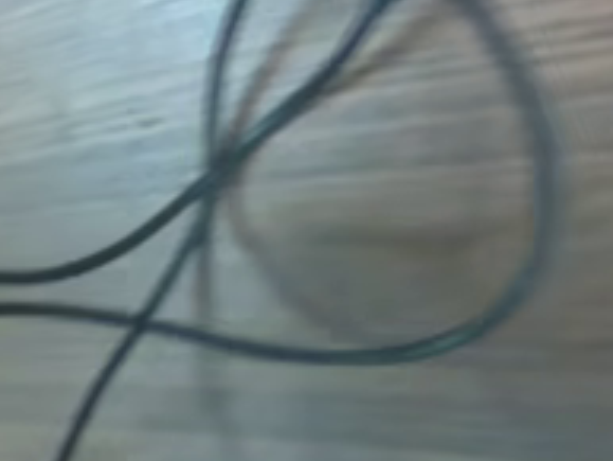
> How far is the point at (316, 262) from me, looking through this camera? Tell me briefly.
It's roughly 25 centimeters from the lens.
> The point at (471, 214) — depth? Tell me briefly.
Estimated at 23 centimeters.
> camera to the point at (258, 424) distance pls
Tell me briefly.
Maybe 26 centimeters.
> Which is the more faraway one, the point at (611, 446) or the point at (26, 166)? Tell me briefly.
The point at (26, 166) lies farther out.
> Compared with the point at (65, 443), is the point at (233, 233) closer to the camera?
yes
